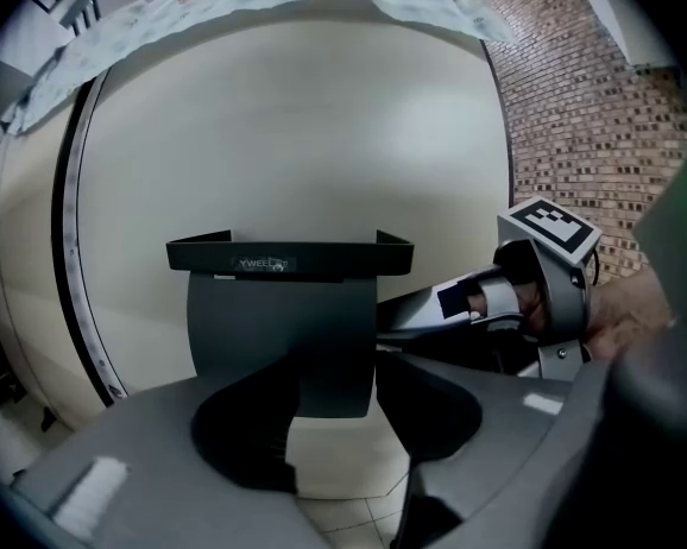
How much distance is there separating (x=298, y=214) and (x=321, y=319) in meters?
0.138

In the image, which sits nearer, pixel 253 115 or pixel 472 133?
pixel 253 115

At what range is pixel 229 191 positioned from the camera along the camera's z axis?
18.1 cm

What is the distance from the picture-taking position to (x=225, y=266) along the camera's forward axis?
4.08 inches

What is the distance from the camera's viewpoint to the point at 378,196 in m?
0.197

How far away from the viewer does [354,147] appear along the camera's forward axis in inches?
7.15

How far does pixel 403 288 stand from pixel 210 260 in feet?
0.684

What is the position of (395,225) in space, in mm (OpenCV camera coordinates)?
(62, -59, 206)

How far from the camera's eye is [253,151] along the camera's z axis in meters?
0.172

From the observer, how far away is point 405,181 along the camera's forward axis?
0.640ft

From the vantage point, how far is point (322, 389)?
4.03 inches

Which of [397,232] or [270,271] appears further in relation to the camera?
[397,232]

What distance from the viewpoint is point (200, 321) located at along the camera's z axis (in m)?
0.108

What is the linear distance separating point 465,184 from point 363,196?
14.4 cm

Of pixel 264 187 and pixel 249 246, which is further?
pixel 264 187

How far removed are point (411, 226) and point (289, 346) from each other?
0.188m

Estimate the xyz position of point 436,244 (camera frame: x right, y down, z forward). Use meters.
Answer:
(0.120, -0.039, 0.216)

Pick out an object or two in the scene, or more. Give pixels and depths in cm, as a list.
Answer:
- holder [290,257]: 10.4 cm
